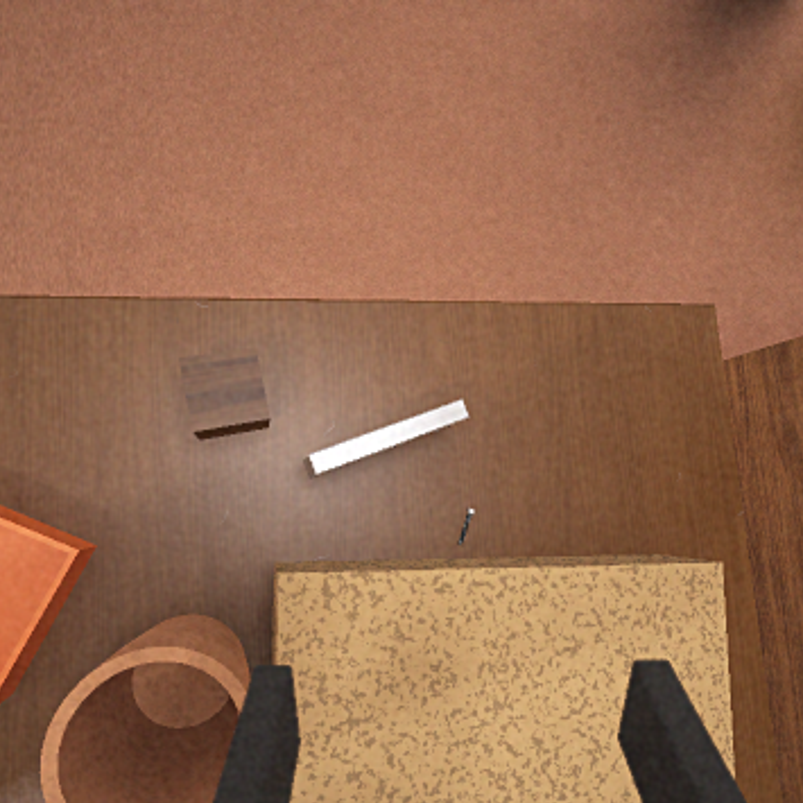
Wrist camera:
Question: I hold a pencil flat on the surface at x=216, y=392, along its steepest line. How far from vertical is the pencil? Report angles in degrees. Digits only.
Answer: 90

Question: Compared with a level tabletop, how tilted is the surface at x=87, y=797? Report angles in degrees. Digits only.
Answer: 88

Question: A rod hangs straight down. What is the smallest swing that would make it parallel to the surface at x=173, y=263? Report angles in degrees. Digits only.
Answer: 90

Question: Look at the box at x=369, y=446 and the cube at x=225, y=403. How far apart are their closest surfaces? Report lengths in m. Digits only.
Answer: 0.022

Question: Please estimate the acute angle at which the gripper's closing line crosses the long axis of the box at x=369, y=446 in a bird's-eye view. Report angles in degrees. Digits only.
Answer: 21

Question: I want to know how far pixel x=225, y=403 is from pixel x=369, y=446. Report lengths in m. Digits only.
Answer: 0.063

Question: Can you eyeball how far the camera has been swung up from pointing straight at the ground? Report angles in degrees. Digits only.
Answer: 17

